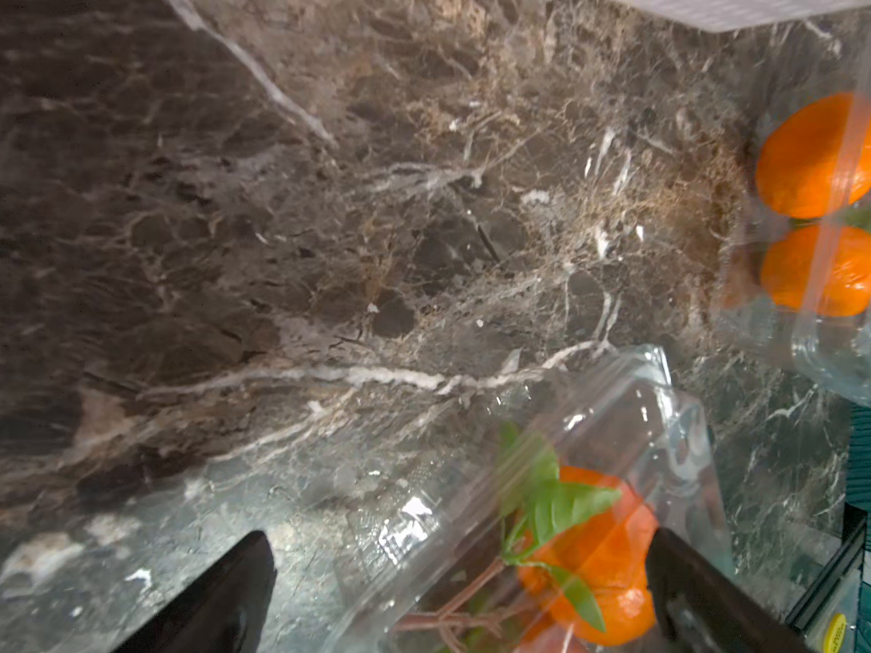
the on-screen vertical direction for getting the orange at (798, 158) to the container at (833, 262) is down
In the image, the sideways direction away from the orange at (798, 158) for the gripper is left.
The sideways direction that takes the gripper away from the container at (833, 262) is left.
